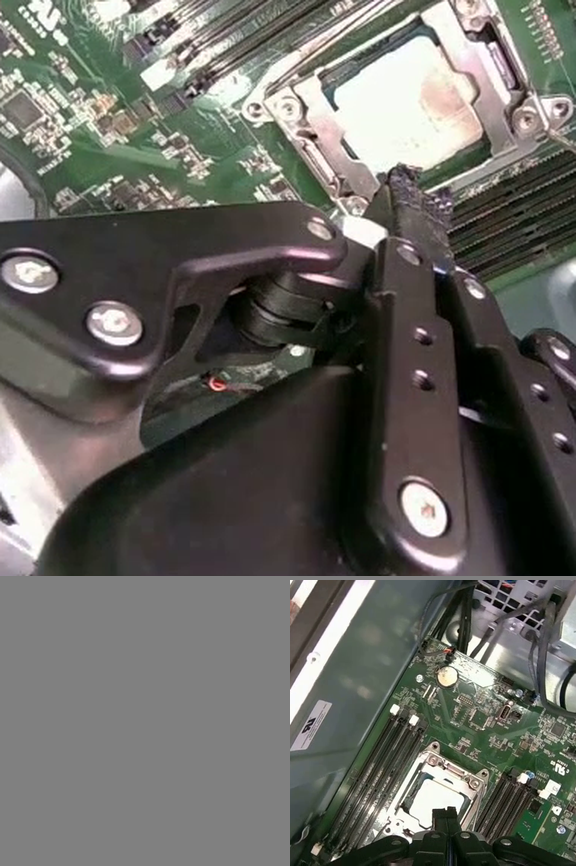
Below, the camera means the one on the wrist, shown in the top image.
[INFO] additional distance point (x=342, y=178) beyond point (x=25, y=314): 152 mm.
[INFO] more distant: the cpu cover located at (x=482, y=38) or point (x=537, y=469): The cpu cover located at (x=482, y=38).
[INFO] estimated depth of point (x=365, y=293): 109 mm.
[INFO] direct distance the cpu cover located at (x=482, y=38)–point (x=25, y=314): 174 mm.
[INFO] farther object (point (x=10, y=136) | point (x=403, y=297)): Point (x=10, y=136).
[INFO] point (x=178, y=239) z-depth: 92 mm.
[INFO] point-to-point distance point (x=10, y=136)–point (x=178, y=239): 176 mm.
